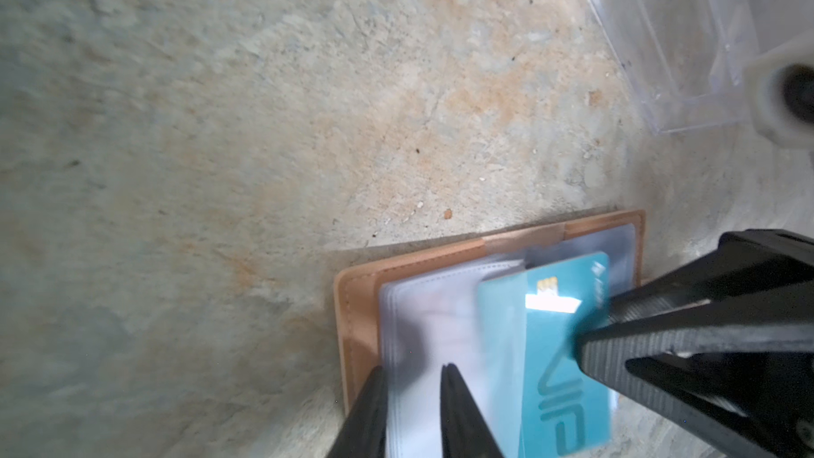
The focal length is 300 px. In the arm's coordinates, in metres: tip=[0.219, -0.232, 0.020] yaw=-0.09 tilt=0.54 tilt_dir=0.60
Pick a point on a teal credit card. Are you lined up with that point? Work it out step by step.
Teal credit card: pixel (566, 418)
Spot straight below the gripper: (393, 355)
Error right in the image: about 0.088 m
Error up in the image: about -0.051 m
Image right, in the arm's axes = (cos(yaw), sin(yaw)) = (cos(-0.09), sin(-0.09)) = (0.996, -0.090)
Image up, in the arm's axes = (-sin(yaw), cos(yaw)) = (0.090, 0.996)
Move = error right * image right + error up * image up = 0.088 * (0.996, -0.090) + (-0.051) * (0.090, 0.996) = (0.083, -0.059) m
Goal = tip + move = (0.219, -0.232) + (0.083, -0.059) = (0.302, -0.291) m
Length of the move = sqrt(0.083^2 + (-0.059)^2) = 0.102 m
Lined up (within 0.02 m)? 0.102 >= 0.02, so no
